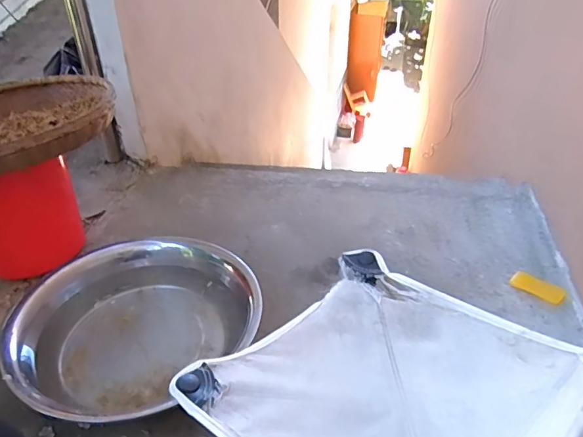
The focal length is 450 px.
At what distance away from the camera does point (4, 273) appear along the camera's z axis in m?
1.034

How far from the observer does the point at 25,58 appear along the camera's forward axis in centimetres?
224.1

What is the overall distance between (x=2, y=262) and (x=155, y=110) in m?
0.713

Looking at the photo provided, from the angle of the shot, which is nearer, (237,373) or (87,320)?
(237,373)

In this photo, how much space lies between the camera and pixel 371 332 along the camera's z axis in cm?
60.6

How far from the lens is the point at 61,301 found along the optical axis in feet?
2.901

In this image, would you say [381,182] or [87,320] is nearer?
[87,320]

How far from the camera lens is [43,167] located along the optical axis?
39.29 inches

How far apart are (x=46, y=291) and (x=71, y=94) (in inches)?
23.74

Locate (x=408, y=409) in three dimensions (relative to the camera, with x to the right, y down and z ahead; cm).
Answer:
(12.7, 20.9, 49.6)

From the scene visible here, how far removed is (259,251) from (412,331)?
61.3cm

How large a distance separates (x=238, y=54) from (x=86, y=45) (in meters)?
1.053

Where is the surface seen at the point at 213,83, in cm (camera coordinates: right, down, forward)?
(-36.3, -62.0, 209.9)

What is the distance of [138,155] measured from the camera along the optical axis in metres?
1.531

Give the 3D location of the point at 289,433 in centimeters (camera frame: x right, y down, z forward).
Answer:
(-0.2, 22.4, 46.2)

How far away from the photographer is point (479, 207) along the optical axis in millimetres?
1293

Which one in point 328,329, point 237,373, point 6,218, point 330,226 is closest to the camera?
point 237,373

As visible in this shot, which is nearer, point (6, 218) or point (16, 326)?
point (16, 326)

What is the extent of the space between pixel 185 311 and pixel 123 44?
34.56 inches

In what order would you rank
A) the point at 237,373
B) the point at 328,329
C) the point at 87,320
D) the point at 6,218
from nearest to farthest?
the point at 237,373, the point at 328,329, the point at 87,320, the point at 6,218

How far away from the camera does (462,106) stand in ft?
8.854

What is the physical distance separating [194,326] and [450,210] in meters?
0.781

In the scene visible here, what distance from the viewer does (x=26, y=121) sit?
0.992 m
